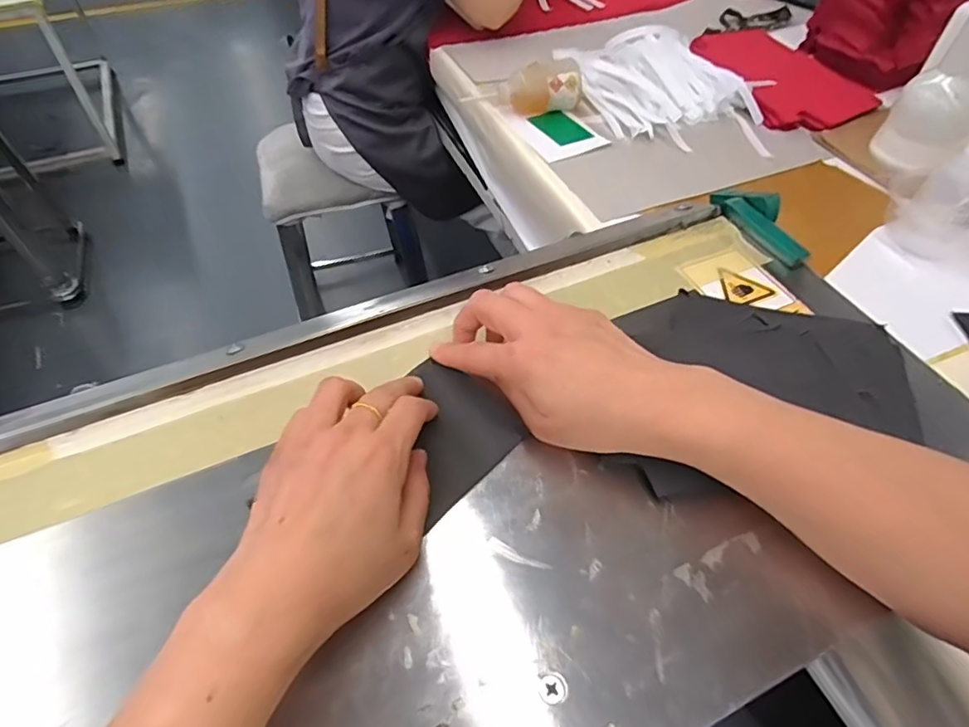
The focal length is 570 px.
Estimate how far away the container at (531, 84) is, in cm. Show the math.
Edge pixels: (491, 95), (581, 82)
Actual span ≈ 12.9 cm
Span in pixels = √((581 - 491)² + (95 - 82)²) = 91 px
Distance = focal length × actual span / span in pixels = 570 × 12.9 / 91 = 80.8 cm
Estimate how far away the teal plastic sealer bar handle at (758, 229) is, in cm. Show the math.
Edge pixels: (722, 191), (803, 263)
Actual span ≈ 8.7 cm
Span in pixels = √((803 - 722)² + (263 - 191)²) = 108 px
Distance = focal length × actual span / span in pixels = 570 × 8.7 / 108 = 45.9 cm
